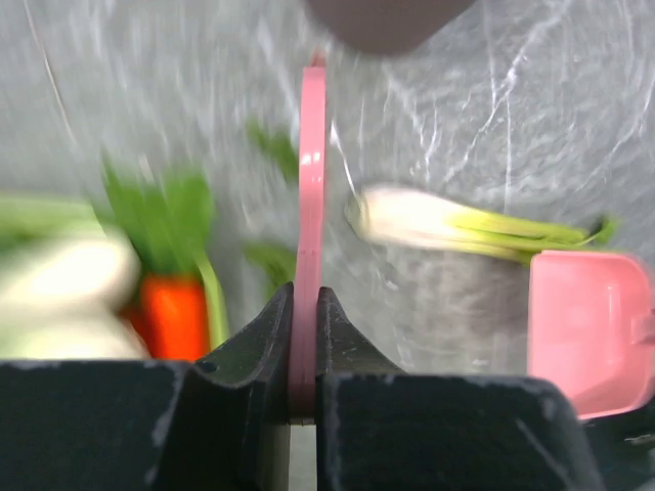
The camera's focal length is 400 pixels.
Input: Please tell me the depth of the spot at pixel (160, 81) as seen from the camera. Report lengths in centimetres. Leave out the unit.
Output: 34.9
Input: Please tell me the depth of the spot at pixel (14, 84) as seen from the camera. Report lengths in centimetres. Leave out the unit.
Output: 31.7
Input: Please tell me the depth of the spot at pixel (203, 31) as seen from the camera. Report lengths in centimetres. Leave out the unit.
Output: 35.9
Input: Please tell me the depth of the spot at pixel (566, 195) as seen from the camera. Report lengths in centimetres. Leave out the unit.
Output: 48.6
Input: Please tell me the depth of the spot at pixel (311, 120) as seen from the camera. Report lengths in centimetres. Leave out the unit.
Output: 15.8
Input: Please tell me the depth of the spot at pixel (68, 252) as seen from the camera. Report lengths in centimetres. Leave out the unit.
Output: 25.4
